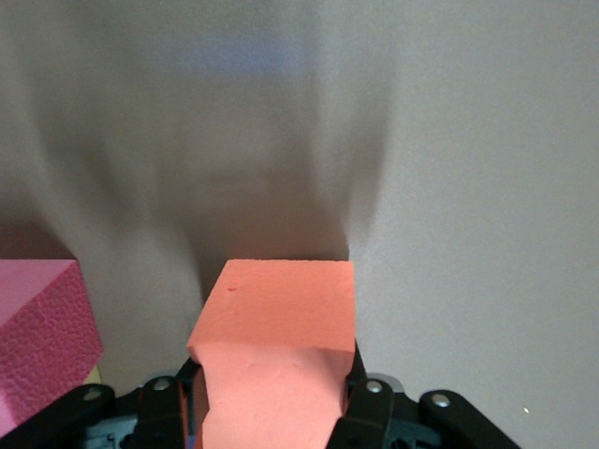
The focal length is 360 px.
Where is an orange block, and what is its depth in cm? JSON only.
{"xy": [271, 340], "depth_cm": 12.4}
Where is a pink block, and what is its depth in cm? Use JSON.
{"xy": [51, 348], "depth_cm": 15.5}
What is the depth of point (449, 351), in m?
0.203
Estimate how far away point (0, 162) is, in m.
0.152
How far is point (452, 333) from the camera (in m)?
0.198
